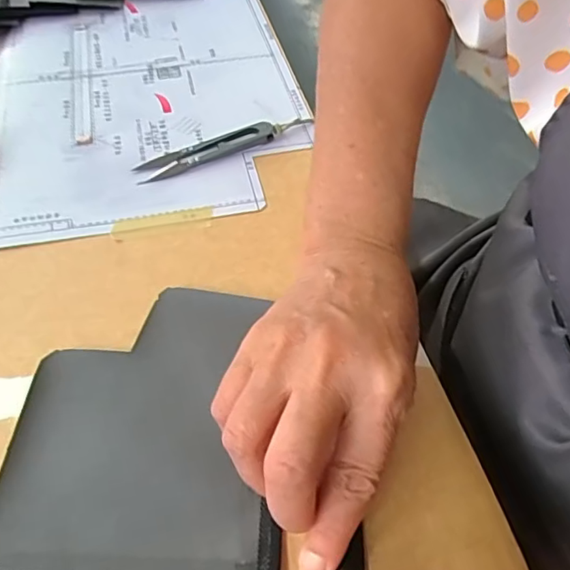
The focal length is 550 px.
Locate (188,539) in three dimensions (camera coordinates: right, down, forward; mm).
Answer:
(-42, 110, 239)

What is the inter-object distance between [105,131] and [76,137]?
21 millimetres

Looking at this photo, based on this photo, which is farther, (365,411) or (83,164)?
(83,164)

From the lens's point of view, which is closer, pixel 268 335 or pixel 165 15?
pixel 268 335

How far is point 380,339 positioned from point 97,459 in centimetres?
14.4

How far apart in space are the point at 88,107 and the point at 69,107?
0.61 inches

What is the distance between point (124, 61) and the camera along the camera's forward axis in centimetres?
46.8

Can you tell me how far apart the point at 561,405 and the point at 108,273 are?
25.8 cm

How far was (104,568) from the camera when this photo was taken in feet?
0.757

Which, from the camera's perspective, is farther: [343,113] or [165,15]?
[165,15]

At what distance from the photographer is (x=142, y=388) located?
279mm

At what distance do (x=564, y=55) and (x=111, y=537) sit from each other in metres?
0.296

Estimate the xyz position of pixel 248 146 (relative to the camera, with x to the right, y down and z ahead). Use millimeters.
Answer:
(-26, -100, 395)

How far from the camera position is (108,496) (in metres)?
0.249

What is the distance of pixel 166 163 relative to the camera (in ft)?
1.263

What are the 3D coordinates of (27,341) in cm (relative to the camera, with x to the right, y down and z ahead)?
(-13.9, 3.0, 29.9)

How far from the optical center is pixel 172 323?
0.305 meters

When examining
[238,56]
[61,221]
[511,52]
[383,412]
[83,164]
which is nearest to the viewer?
[383,412]

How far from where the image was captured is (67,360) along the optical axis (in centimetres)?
29.0

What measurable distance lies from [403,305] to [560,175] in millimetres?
86

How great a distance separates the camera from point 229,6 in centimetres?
52.9

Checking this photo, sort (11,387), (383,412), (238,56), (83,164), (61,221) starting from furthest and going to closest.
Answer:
(238,56), (83,164), (61,221), (11,387), (383,412)

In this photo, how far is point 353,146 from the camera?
0.283 m
